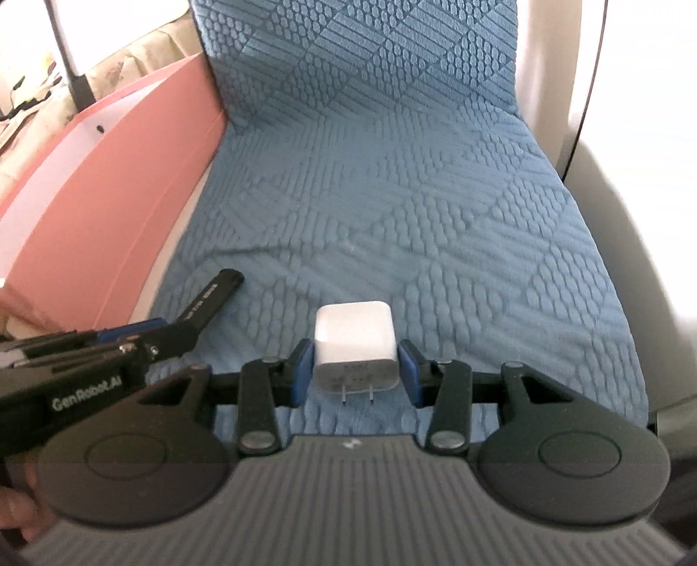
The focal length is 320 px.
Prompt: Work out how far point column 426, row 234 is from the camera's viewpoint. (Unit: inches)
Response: 9.4

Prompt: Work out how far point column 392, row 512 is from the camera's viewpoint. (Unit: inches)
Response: 1.5

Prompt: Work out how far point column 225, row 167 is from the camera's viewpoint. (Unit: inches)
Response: 13.3

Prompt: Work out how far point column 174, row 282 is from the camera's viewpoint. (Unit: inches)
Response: 9.9

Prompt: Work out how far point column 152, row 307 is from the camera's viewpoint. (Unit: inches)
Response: 9.5

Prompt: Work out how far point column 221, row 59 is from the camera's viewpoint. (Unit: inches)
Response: 11.8

